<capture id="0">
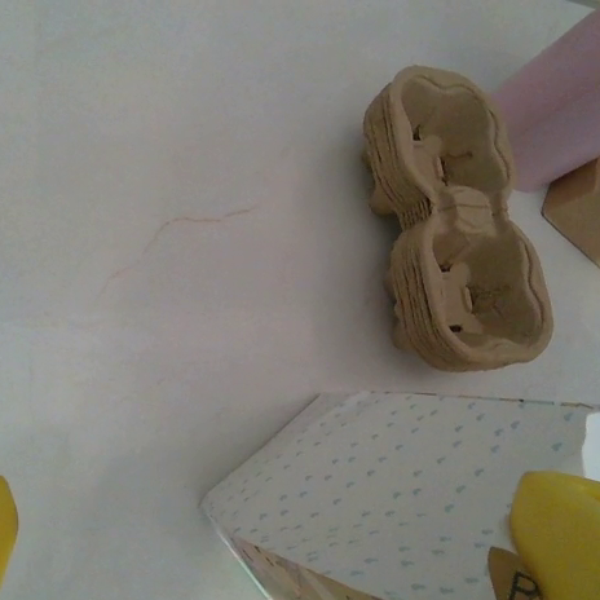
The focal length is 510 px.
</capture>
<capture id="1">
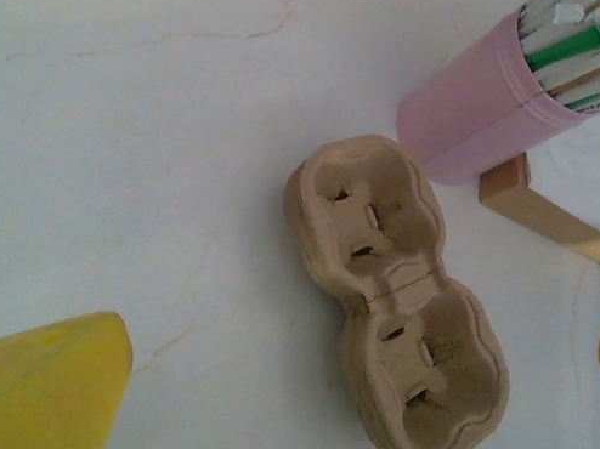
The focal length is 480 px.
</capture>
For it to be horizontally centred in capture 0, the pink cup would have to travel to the left.
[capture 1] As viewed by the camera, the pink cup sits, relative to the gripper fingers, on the right.
